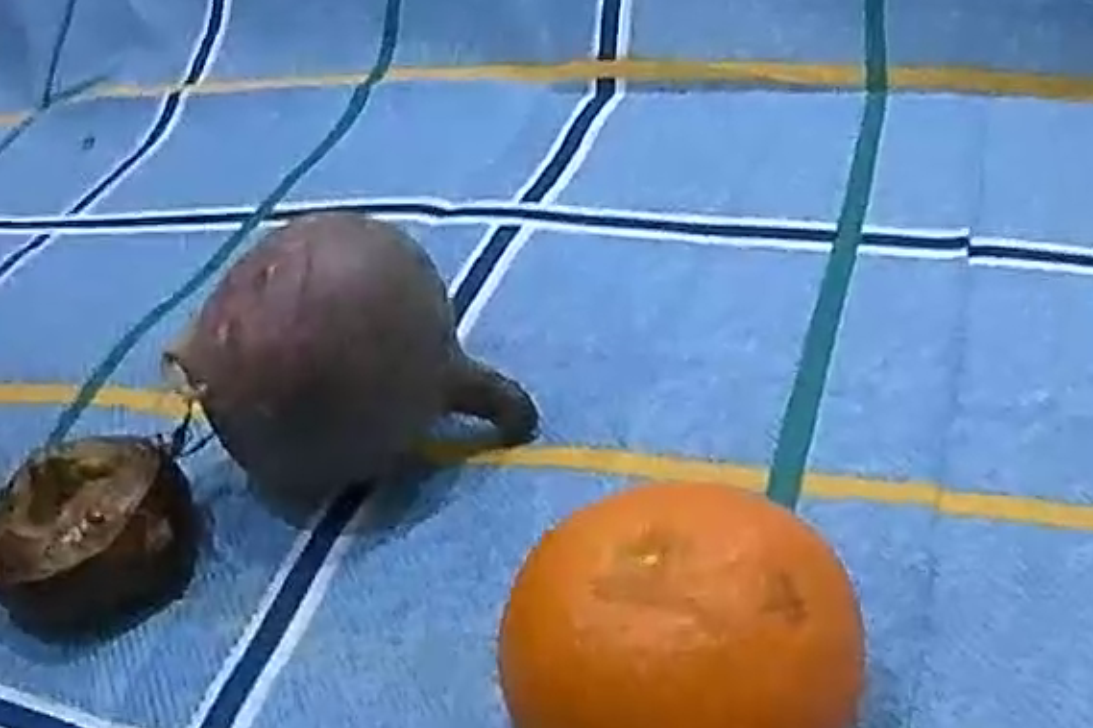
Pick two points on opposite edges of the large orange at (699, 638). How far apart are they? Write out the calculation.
Real span ≈ 4.5 cm
Edges: (497, 644), (860, 634)
Span in pixels = √((860 − 497)² + (644 − 634)²) = 363 px
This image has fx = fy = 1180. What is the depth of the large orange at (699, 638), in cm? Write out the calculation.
Distance = focal length × real span ÷ span in pixels = 1180 × 4.5 ÷ 363 = 14.6 cm
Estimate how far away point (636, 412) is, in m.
0.215
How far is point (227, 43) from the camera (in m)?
0.371
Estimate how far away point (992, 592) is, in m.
0.173
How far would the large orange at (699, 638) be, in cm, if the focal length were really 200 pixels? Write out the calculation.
Distance = focal length × real span ÷ span in pixels = 200 × 4.5 ÷ 363 = 2.5 cm
